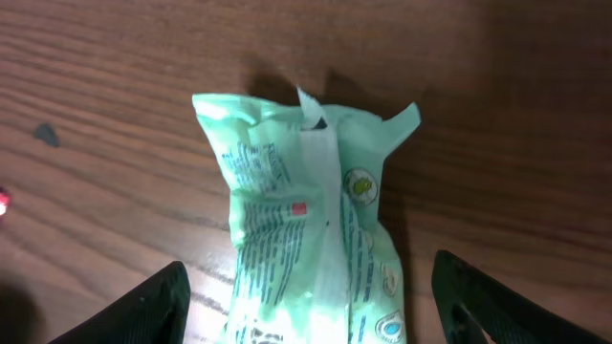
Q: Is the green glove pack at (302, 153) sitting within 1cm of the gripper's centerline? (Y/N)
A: N
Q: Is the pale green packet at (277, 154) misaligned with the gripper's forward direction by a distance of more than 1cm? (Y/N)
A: Y
